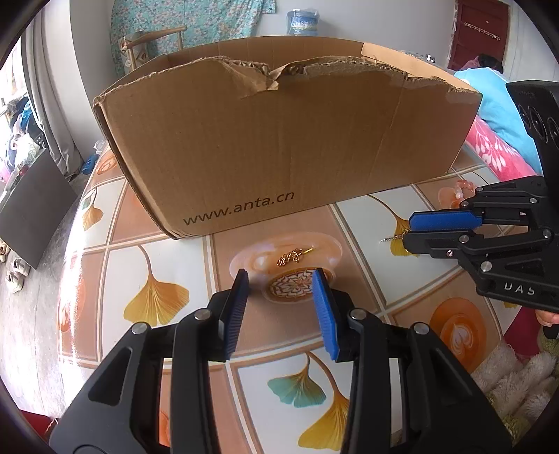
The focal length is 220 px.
Input: depth check: the torn cardboard box located at (280, 147) beyond the surface at (296, 85)?
Output: yes
Input: Say the depth of the surface at (238, 117). Answer in inches.
Output: 3.4 inches
Input: Say whether the surface at (360, 242) is located less than 4.1 inches from the camera that shot this.
Output: no
Input: What's the camera depth reading for the surface at (423, 81) in inches?
Output: 3.6 inches
